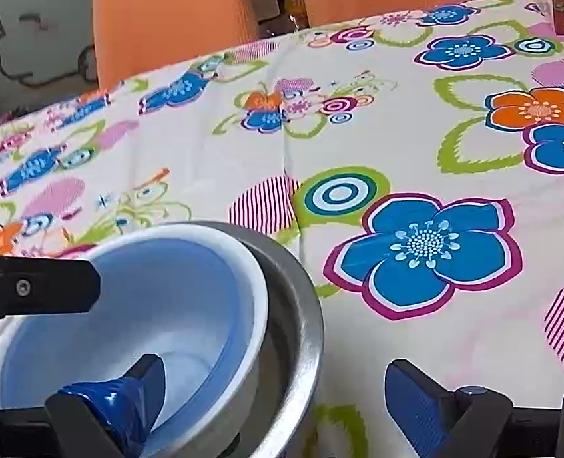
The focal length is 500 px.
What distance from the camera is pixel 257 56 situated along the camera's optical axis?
511 millimetres

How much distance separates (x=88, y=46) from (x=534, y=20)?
1503mm

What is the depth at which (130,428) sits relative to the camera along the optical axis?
9.5cm

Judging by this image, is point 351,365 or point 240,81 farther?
point 240,81

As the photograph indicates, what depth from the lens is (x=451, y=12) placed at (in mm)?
482

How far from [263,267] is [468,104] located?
23.1 cm

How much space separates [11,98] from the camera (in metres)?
1.651

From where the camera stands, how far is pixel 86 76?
1.610 m

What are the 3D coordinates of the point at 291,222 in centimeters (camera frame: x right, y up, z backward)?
(0.5, 0.3, -27.0)

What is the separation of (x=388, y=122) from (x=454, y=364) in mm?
197

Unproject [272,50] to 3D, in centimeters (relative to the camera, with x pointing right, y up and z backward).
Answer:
(-1.0, 19.4, -51.7)

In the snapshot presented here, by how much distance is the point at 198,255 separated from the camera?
0.167 m

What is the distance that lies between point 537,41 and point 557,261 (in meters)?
0.276

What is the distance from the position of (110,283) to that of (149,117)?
31.7cm

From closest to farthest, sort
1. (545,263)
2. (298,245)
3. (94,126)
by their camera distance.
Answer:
(545,263)
(298,245)
(94,126)

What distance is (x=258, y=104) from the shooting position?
1.320 feet

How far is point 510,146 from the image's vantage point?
27.2 centimetres

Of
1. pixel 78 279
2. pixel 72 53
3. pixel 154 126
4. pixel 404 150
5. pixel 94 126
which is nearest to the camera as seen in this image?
pixel 78 279

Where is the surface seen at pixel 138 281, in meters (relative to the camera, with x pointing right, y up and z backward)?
(-0.053, -0.019, -0.178)

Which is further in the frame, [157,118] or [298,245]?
[157,118]

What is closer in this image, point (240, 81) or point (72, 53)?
point (240, 81)

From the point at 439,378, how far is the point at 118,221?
231mm

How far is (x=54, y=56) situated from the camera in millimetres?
1559
